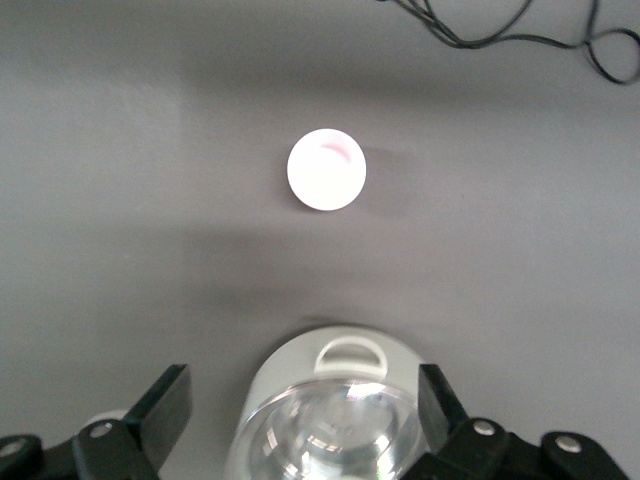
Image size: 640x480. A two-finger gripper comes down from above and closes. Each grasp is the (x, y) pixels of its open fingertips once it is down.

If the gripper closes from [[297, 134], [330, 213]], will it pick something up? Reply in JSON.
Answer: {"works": true}

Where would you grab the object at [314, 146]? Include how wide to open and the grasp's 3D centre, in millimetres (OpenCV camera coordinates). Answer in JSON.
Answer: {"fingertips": [[331, 124], [340, 210]], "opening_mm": 90, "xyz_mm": [14, -77, 409]}

